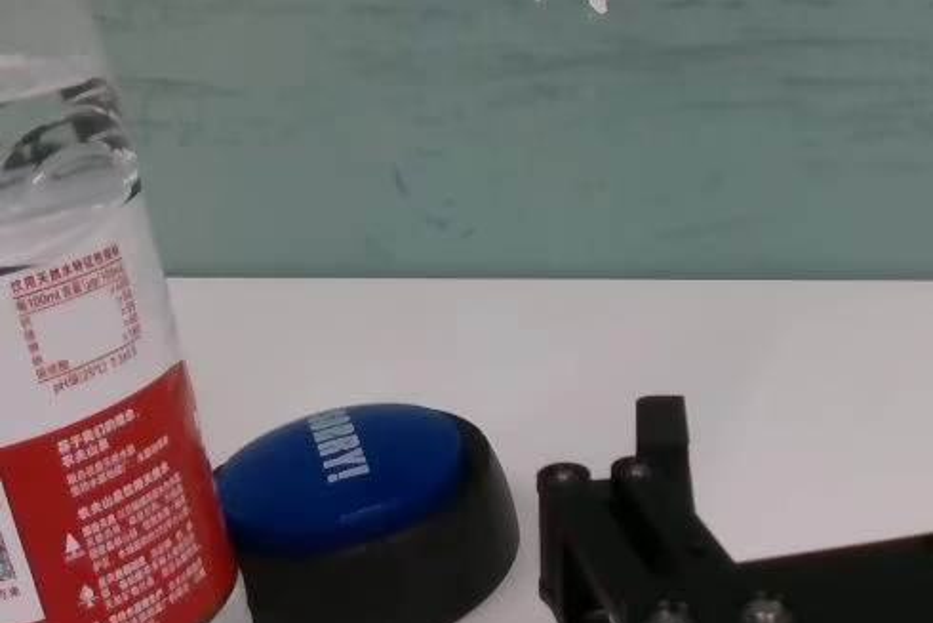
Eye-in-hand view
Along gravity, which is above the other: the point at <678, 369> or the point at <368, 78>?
the point at <368, 78>

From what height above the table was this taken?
0.185 m

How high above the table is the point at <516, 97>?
0.084 m

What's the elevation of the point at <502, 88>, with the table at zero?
0.088 m

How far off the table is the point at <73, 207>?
0.132 m

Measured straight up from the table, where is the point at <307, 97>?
0.087 m

